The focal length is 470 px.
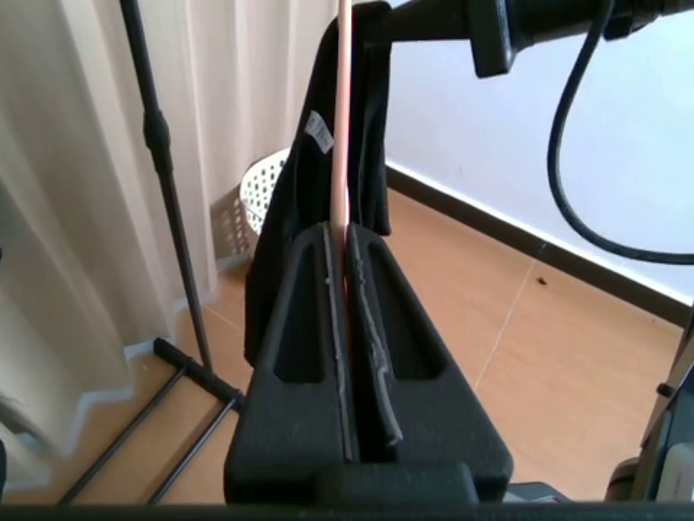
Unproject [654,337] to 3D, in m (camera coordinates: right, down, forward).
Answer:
(0.976, 0.248, 1.583)

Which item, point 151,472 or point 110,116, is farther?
point 151,472

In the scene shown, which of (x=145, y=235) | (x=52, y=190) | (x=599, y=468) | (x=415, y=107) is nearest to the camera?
(x=52, y=190)

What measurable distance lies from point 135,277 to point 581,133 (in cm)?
128.2

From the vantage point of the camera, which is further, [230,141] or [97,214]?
[230,141]

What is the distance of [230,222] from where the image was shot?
1395 millimetres

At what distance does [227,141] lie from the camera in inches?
46.23

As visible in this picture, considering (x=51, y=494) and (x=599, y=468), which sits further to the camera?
(x=599, y=468)

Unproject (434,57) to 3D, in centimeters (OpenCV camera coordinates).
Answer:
(26.7, -63.2, 148.7)

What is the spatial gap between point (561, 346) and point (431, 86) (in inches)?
36.20

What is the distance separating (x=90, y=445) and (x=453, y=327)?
1089 mm

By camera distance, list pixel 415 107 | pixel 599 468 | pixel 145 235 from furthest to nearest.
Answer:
pixel 415 107 > pixel 599 468 > pixel 145 235

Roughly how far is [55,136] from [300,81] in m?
0.752

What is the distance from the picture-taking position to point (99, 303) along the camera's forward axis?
41.44 inches

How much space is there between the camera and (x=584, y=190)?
4.940 feet

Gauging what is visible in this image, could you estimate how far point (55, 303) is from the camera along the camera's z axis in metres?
0.900

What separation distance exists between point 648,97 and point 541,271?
64.6 centimetres

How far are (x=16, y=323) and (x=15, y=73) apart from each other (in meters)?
0.491

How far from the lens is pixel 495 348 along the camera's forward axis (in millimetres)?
1485

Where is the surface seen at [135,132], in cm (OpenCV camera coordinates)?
(-43.3, -26.2, 92.1)

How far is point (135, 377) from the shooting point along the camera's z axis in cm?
127.8

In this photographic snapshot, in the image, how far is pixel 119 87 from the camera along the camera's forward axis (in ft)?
2.740

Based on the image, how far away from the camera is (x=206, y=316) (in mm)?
1431
